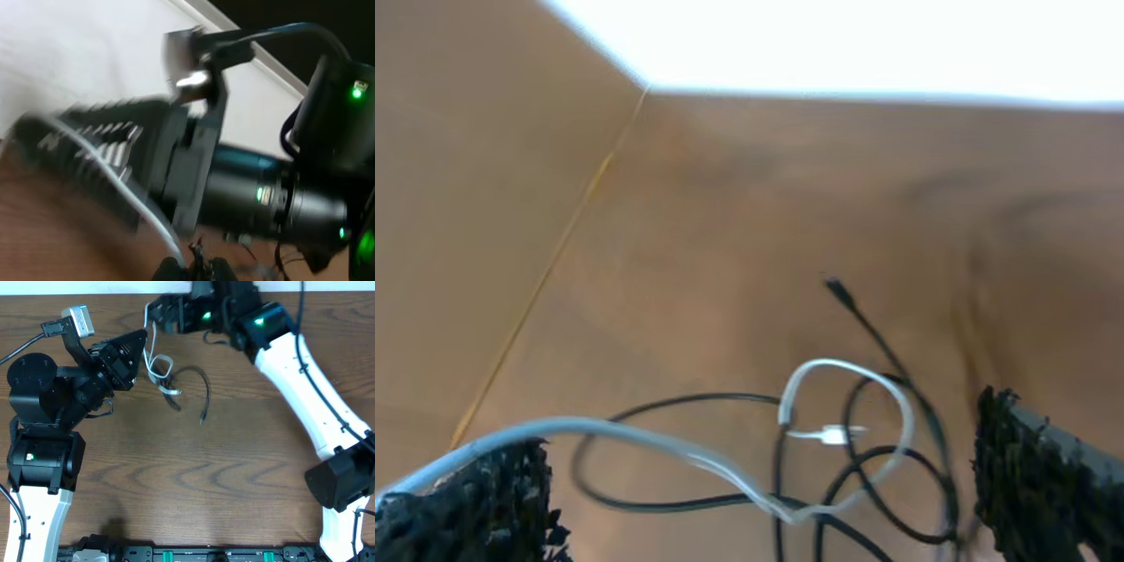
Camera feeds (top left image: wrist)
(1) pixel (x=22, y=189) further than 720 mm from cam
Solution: No
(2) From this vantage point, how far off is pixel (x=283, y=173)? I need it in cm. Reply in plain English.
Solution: The z-distance from the camera to pixel (x=283, y=173) is 21.5 cm.
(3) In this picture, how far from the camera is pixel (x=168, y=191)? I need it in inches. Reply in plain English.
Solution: The z-distance from the camera to pixel (x=168, y=191) is 6.8 in.
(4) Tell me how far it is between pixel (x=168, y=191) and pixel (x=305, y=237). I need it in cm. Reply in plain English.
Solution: The real-world distance between pixel (x=168, y=191) and pixel (x=305, y=237) is approximately 9.4 cm.
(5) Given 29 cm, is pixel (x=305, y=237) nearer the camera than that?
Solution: Yes
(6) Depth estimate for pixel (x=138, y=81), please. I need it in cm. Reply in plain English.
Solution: Along the camera's viewing axis, pixel (x=138, y=81) is 60.5 cm out.
